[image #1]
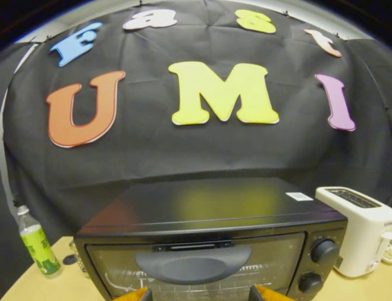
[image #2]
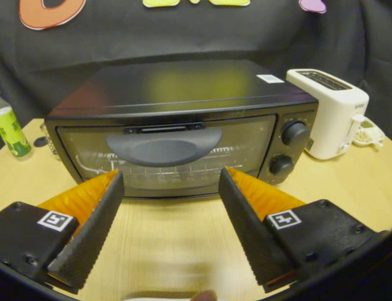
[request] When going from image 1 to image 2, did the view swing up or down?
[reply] Down.
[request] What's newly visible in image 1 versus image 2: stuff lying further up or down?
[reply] Up.
